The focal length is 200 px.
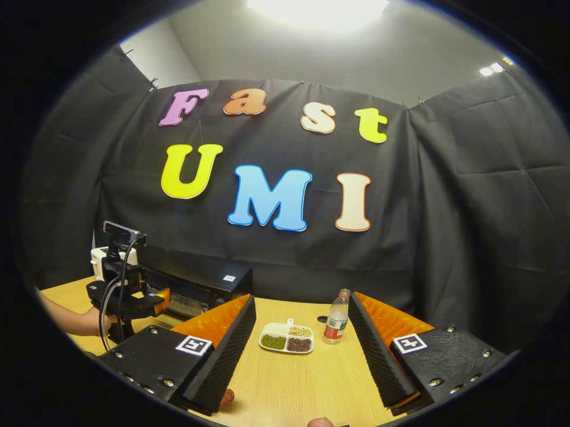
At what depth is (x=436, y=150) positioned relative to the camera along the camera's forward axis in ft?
2.33

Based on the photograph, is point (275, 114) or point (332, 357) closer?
point (332, 357)

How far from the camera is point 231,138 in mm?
872

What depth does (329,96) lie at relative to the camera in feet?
3.00

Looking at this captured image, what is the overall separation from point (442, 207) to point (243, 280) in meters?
0.91

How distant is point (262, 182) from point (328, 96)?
2.401ft

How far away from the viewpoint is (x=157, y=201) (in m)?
0.83

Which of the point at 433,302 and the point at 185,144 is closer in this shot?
the point at 433,302

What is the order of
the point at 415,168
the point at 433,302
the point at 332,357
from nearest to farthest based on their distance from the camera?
the point at 332,357
the point at 433,302
the point at 415,168

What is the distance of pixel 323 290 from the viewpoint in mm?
759

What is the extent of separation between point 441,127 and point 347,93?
24.21 inches

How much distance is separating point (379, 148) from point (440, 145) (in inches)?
14.11

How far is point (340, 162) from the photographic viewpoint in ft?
2.77

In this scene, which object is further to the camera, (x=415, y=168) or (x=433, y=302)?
(x=415, y=168)

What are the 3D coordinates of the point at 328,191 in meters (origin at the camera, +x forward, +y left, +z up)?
(0.825, -0.190, 0.110)

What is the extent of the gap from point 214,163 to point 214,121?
0.30m

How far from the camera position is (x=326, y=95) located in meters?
0.92

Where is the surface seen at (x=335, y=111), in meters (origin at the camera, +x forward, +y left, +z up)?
(0.894, -0.269, 0.645)

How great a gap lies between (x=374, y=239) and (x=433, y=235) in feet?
0.96

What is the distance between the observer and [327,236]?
797mm

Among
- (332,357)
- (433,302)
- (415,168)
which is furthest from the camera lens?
(415,168)

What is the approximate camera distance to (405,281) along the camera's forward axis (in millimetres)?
739

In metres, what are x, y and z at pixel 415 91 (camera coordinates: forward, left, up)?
(0.950, -1.011, 1.142)
